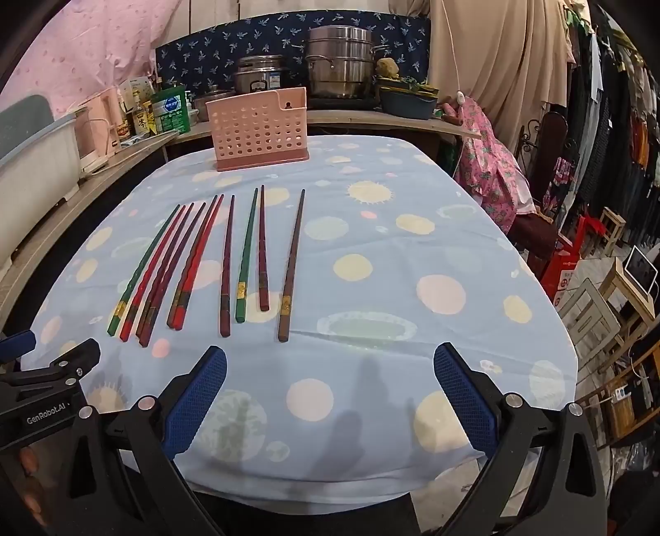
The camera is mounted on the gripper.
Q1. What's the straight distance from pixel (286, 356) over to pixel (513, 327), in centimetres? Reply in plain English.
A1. Going straight from pixel (286, 356) to pixel (513, 327) covers 19.1 centimetres.

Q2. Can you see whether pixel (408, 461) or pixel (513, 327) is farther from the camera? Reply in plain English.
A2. When pixel (408, 461) and pixel (513, 327) are compared by camera distance, the farther is pixel (513, 327).

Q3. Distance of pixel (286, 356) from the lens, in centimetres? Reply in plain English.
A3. Pixel (286, 356) appears at a camera distance of 17.2 centimetres.

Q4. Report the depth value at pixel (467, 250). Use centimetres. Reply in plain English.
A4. Pixel (467, 250) is at a depth of 25.5 centimetres.

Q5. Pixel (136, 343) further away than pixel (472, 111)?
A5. no

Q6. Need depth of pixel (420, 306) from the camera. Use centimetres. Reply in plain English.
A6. The depth of pixel (420, 306) is 20.2 centimetres.

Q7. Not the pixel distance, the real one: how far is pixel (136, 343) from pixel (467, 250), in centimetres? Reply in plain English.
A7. Measured point to point, pixel (136, 343) and pixel (467, 250) are 34.4 centimetres apart.

